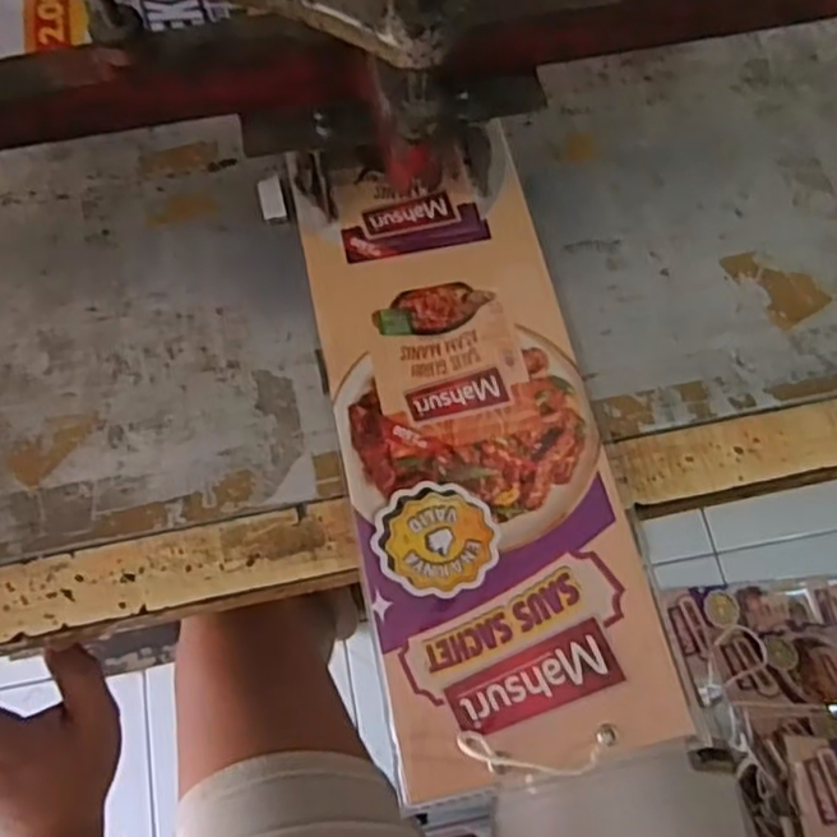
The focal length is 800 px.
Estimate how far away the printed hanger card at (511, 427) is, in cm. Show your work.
Opposite edges: (307, 153), (464, 796)
Actual size ≈ 32.2 cm
Size in the image = sqrt((464 - 307)^2 + (796 - 153)^2) = 662 px
Depth = focal length * actual size / size in the image = 800 * 32.2 / 662 = 38.9 cm
